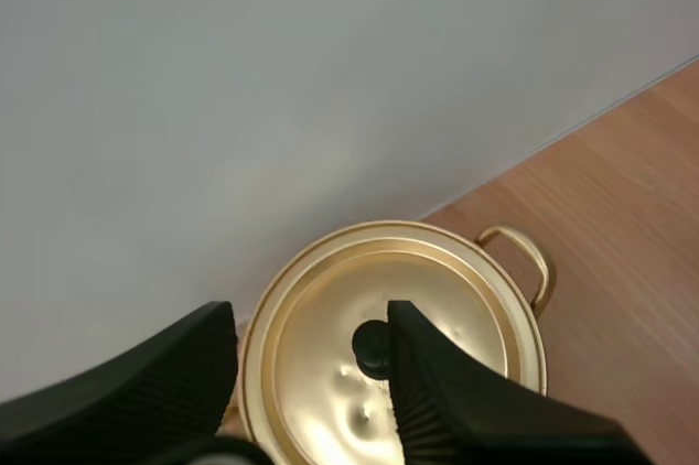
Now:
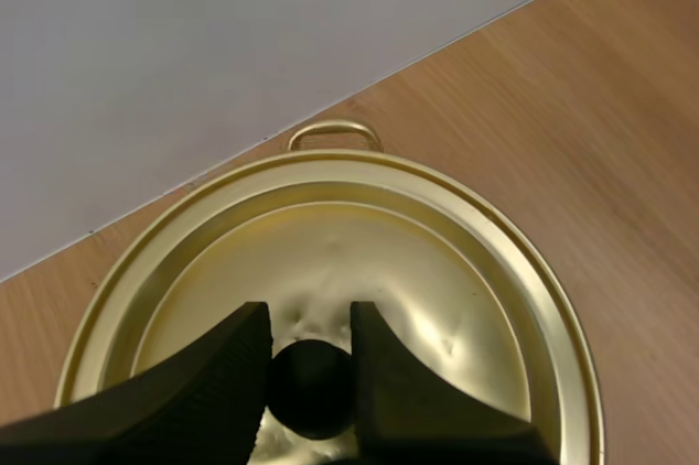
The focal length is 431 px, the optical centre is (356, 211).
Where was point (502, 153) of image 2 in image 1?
[608, 257]
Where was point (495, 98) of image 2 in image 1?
[597, 200]
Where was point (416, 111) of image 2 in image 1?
[515, 216]
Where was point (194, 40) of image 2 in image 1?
[318, 177]
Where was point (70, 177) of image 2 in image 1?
[212, 288]
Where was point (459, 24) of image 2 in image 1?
[554, 131]
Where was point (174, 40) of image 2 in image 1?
[302, 179]
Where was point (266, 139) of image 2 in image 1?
hidden
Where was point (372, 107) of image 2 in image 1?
[471, 212]
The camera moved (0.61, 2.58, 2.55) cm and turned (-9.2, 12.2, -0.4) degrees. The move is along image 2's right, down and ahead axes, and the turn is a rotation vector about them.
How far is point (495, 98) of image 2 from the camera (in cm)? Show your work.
Same point in image 1: (597, 200)
Lens distortion: small
With the camera's turn undone = (597, 200) rotated by (9.2, -12.2, 0.4) degrees = (491, 135)
Disparity in y = 135 - 98 = 37 px
Pixels from centre = 135 - 211 = -76 px
Depth = (focal length * move down - pixels from centre * move ahead) / disparity = (431 * 2.58 - (-76) * 2.55) / 37 = (1111.98 - (-193.8)) / 37 = 1305.78 / 37 = 35.3 cm
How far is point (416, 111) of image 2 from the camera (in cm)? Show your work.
Same point in image 1: (515, 216)
Lens distortion: small
With the camera's turn undone = (515, 216) rotated by (9.2, -12.2, 0.4) degrees = (418, 148)
Disparity in y = 148 - 111 = 37 px
Pixels from centre = 148 - 211 = -63 px
Depth = (focal length * move down - pixels from centre * move ahead) / disparity = (431 * 2.58 - (-63) * 2.55) / 37 = (1111.98 - (-160.65)) / 37 = 1272.63 / 37 = 34.4 cm
